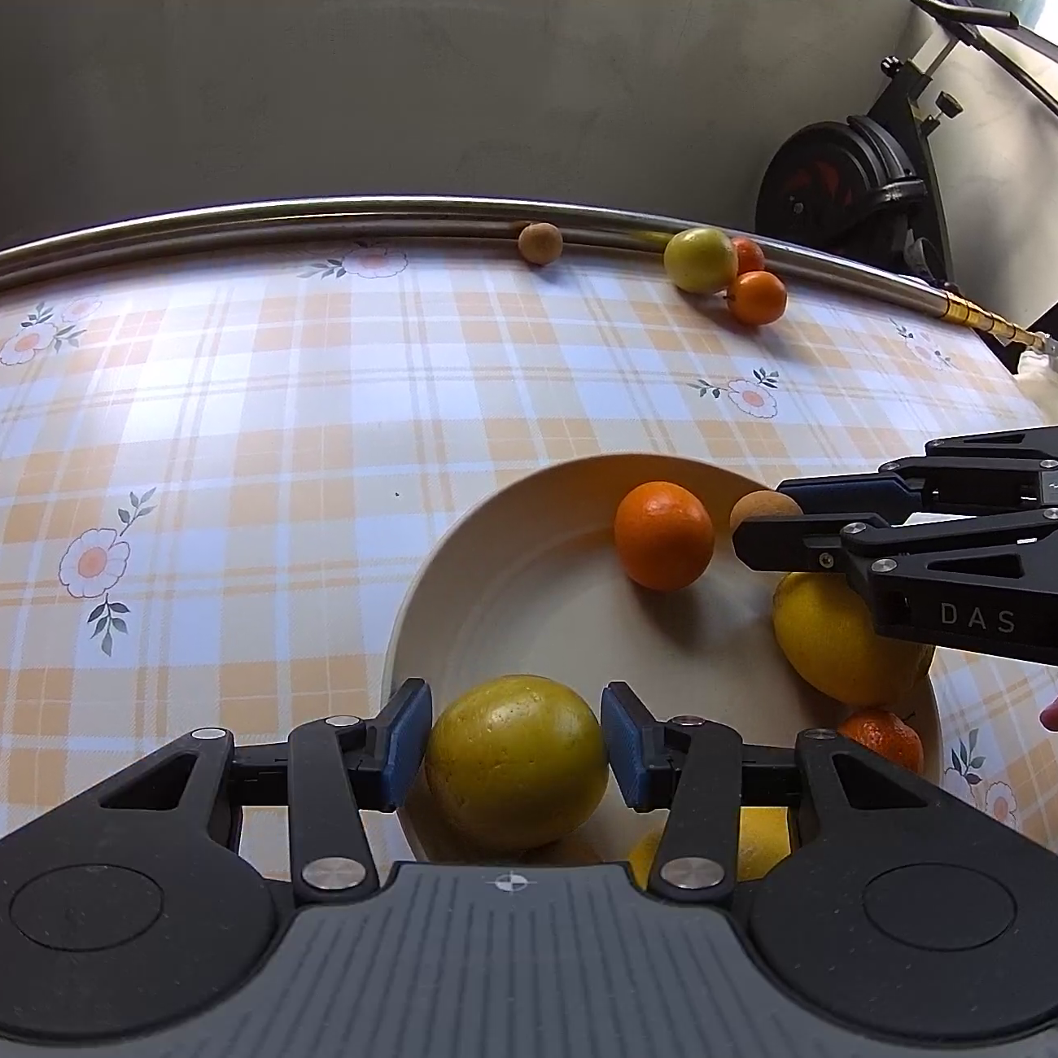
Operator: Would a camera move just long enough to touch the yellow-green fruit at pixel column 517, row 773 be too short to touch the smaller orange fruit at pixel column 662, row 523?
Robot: Yes
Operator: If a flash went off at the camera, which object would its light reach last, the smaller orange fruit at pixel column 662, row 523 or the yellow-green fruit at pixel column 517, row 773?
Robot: The smaller orange fruit
